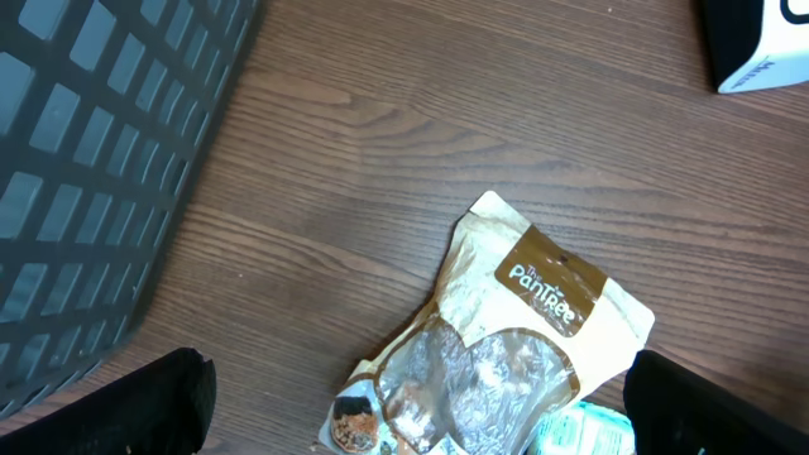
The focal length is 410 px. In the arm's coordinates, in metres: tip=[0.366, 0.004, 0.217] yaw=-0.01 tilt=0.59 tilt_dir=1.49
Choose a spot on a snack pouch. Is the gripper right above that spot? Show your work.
Snack pouch: pixel (506, 341)
Where the gripper would land: (390, 309)
Error right in the picture ≈ 0.079 m
Error up in the picture ≈ -0.019 m
Picture right, in the arm's axes = (cos(yaw), sin(yaw)) = (cos(-0.01), sin(-0.01)) = (1.000, -0.010)
Picture up, in the arm's axes = (-sin(yaw), cos(yaw)) = (0.010, 1.000)
Move = error right * picture right + error up * picture up = 0.079 * (1.000, -0.010) + (-0.019) * (0.010, 1.000) = (0.079, -0.020) m
New position = tip + move = (0.366, 0.004) + (0.079, -0.020) = (0.445, -0.016) m
Distance to move = sqrt(0.079^2 + (-0.020)^2) = 0.081 m
Lined up (within 0.02 m)? 0.081 >= 0.02, so no
